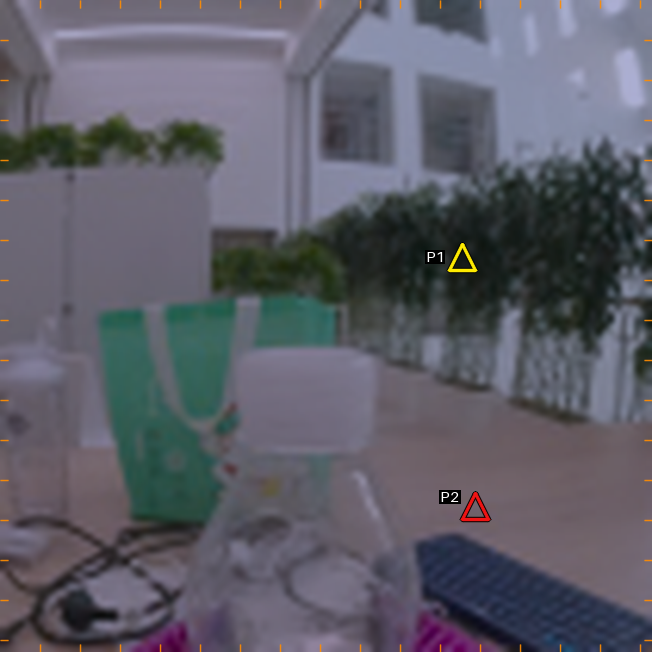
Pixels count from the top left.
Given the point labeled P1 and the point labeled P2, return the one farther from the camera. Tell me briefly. The point labeled P1, I'd say.
